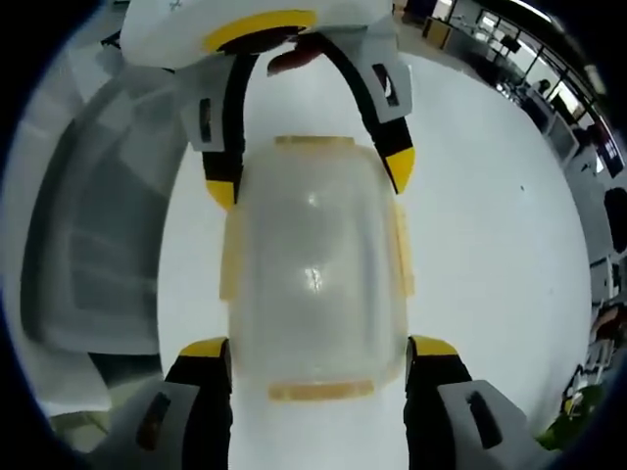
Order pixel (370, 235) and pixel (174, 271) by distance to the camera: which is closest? Pixel (370, 235) is closest.
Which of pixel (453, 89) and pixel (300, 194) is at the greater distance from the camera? Pixel (453, 89) is farther.
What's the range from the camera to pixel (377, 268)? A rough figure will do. Its depth is about 150 mm.
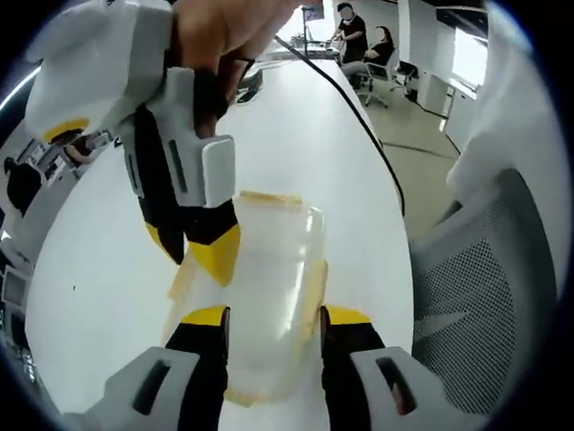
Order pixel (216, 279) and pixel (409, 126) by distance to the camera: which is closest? Pixel (216, 279) is closest.
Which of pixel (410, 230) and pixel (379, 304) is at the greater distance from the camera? Pixel (410, 230) is farther.
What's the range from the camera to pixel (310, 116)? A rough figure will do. Its depth is about 435 mm.
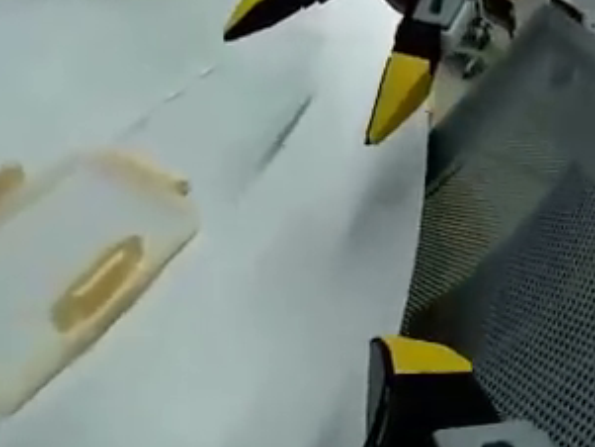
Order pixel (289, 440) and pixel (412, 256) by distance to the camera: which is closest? Pixel (289, 440) is closest.
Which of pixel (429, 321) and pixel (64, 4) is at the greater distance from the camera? Pixel (64, 4) is farther.
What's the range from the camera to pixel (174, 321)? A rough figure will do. Its depth is about 200 mm.
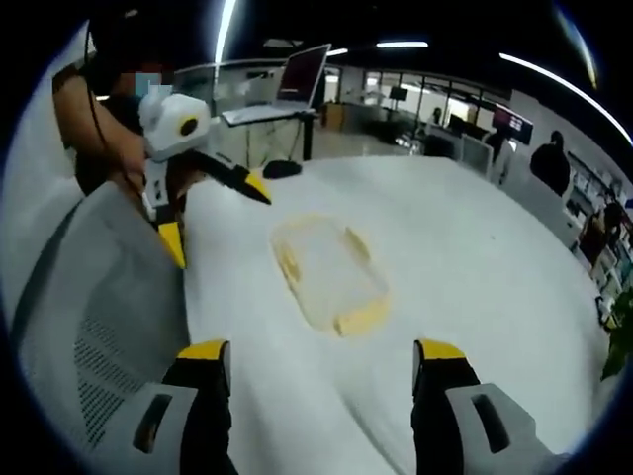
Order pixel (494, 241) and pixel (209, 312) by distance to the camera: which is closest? Pixel (209, 312) is closest.
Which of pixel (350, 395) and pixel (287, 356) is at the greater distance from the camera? Pixel (287, 356) is farther.
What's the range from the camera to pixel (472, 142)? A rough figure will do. Its depth is about 1479 mm.
